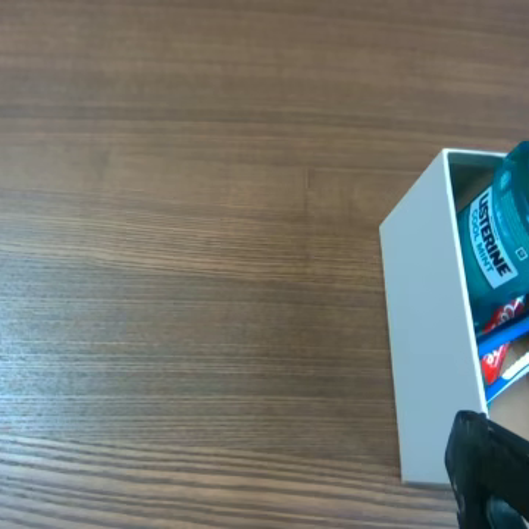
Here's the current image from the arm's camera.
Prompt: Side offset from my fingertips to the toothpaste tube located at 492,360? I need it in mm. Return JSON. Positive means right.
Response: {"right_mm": 180}

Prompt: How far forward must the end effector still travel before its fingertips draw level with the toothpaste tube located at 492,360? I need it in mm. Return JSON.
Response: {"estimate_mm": 183}

